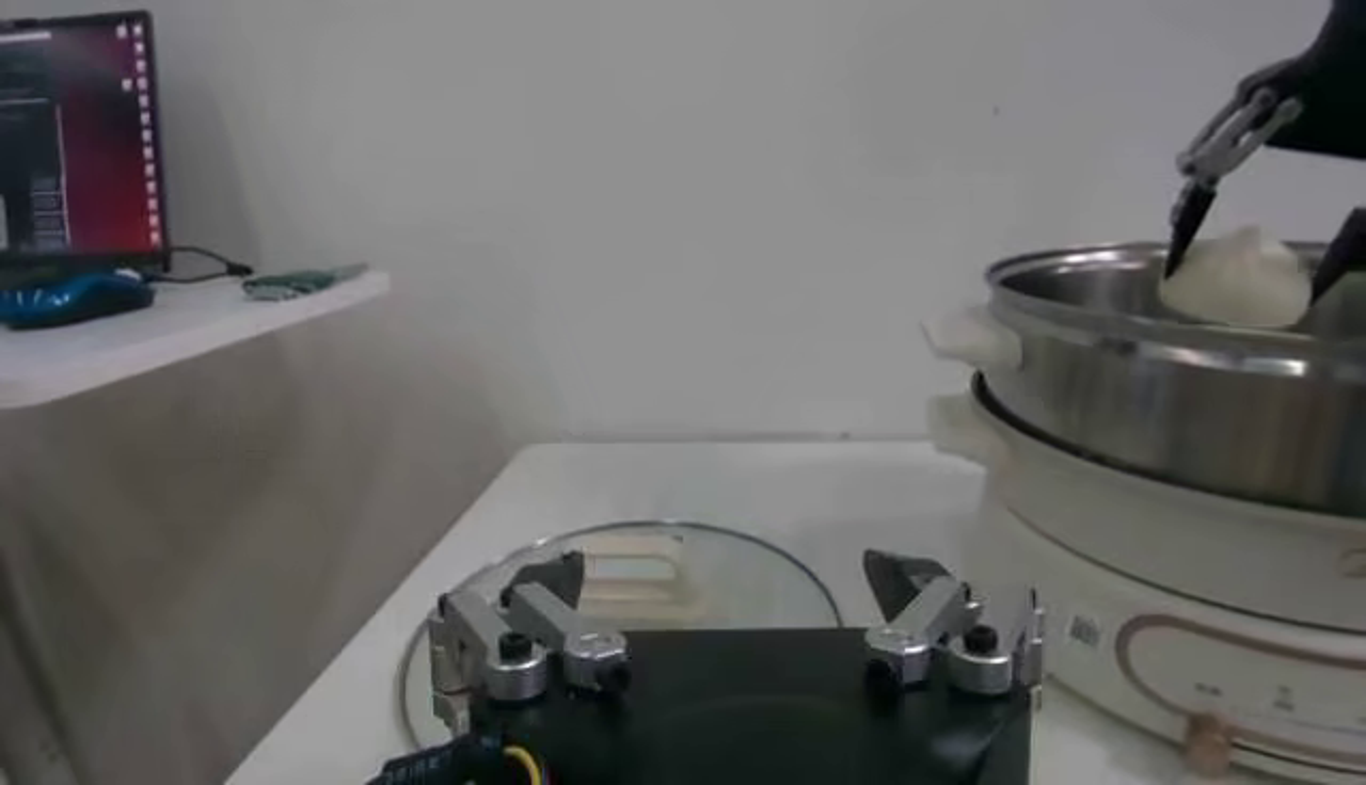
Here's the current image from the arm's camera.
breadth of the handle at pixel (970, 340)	49 millimeters
